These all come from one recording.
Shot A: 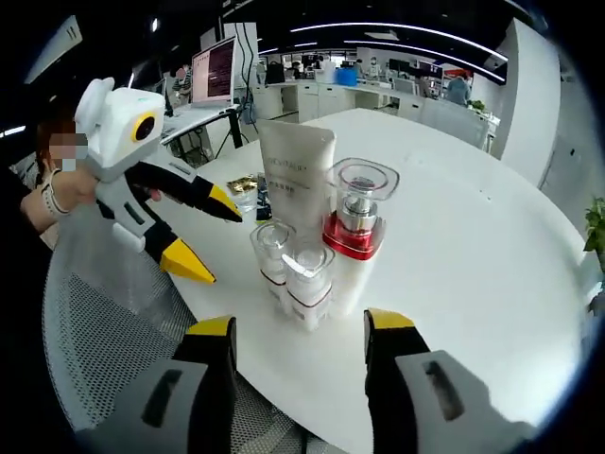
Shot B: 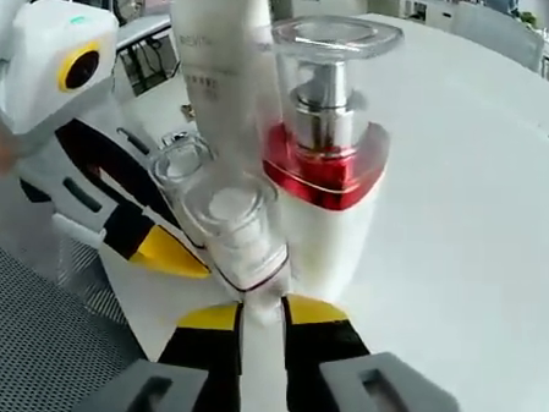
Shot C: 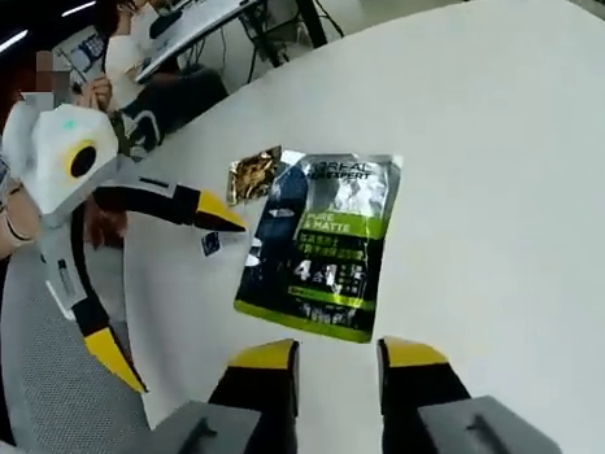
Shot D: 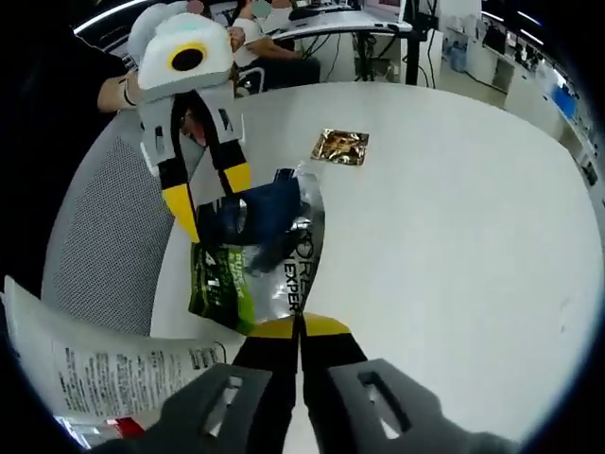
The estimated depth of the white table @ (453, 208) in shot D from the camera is seven inches.
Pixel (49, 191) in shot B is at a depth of four inches.
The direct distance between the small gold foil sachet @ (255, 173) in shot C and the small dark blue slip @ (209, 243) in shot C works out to three inches.
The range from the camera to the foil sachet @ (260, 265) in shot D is five inches.
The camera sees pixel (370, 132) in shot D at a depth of nine inches.
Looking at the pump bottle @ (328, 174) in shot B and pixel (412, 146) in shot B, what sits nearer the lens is the pump bottle @ (328, 174) in shot B.
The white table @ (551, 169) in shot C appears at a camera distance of six inches.
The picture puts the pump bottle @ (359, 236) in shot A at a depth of five inches.
